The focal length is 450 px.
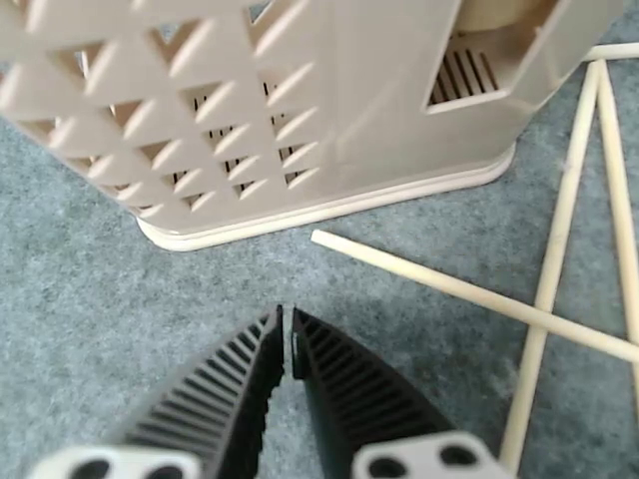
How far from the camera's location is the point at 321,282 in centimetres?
16.3

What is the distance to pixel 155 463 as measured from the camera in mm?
70

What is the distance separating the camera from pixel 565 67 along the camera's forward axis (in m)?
0.116

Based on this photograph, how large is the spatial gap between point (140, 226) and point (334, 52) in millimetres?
111

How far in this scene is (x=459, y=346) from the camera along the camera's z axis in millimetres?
154

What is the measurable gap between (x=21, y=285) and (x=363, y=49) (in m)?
0.152

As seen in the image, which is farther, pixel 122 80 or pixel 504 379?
pixel 504 379

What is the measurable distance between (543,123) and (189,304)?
0.152 m

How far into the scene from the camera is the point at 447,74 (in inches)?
5.52

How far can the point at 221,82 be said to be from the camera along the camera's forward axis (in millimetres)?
96

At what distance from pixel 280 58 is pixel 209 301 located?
0.319 feet

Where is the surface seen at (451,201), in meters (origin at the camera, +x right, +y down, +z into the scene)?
(0.050, -0.015, 0.169)

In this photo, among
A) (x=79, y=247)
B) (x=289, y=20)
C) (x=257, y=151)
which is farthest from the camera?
(x=79, y=247)

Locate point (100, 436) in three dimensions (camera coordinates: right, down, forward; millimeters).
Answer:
(-73, 66, 152)

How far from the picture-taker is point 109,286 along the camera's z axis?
0.167 metres

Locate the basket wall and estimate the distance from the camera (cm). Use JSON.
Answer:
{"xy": [299, 119], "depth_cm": 11.6}

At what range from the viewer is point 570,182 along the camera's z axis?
0.553 ft
